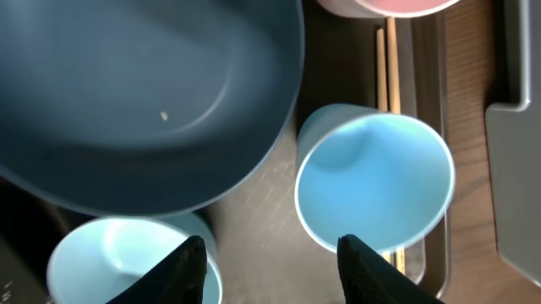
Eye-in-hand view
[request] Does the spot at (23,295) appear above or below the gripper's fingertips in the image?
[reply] In the image, the spot at (23,295) is below the gripper's fingertips.
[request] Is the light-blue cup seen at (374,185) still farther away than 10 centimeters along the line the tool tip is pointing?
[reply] nope
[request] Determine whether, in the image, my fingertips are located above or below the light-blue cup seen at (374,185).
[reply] In the image, the fingertips are below the light-blue cup seen at (374,185).
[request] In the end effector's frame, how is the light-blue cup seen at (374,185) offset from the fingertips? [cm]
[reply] It's 6.9 centimeters to the right, 2.8 centimeters down and 8.4 centimeters forward in the gripper's frame.
